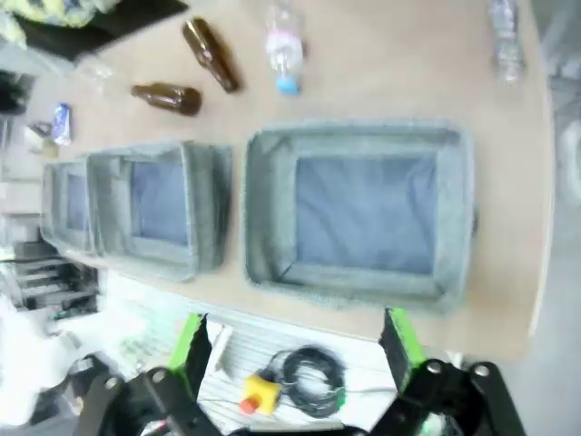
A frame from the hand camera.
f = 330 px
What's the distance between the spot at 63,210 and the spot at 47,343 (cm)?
My estimate is 38.9 centimetres.
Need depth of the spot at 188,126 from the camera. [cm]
Roughly 58.7 centimetres.
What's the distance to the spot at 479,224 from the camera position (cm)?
Somewhere near 37.4 centimetres.
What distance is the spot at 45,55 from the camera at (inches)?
29.6 inches, roughly.
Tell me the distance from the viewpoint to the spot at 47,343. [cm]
65.3 centimetres or so.
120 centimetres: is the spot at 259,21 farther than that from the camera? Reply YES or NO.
NO
